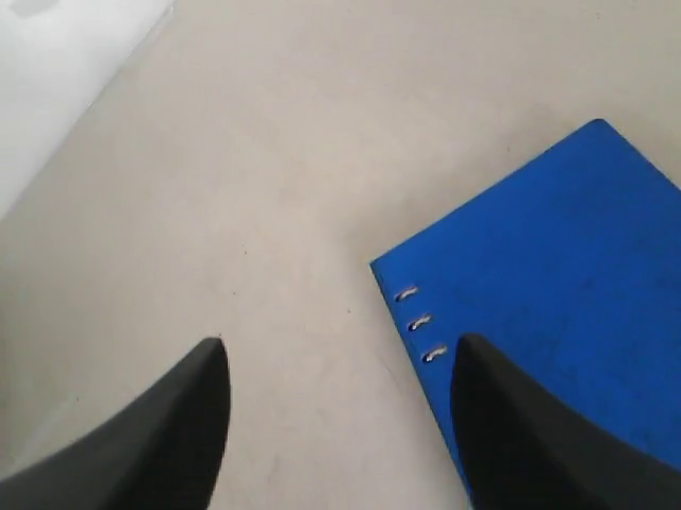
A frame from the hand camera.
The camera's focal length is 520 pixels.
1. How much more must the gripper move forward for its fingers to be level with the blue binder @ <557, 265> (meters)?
0.14 meters
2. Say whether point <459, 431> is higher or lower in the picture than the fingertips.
lower
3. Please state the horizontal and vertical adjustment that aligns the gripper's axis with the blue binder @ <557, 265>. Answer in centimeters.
11 centimeters to the right, 4 centimeters down
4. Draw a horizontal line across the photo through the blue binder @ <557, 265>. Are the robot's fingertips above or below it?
below
